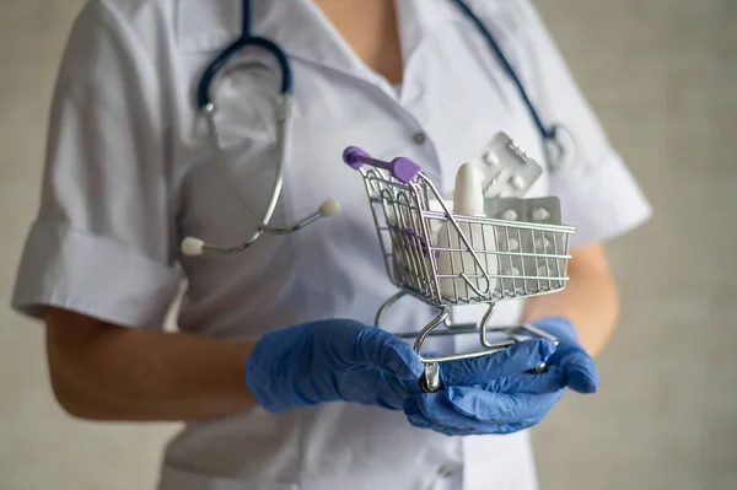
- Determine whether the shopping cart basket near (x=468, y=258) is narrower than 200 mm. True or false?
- True.
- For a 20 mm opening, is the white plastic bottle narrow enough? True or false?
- False.
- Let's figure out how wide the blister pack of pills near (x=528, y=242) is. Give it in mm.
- 39 mm.
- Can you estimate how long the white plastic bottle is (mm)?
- 74 mm.
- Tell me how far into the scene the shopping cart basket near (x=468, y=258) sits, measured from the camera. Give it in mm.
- 628 mm.
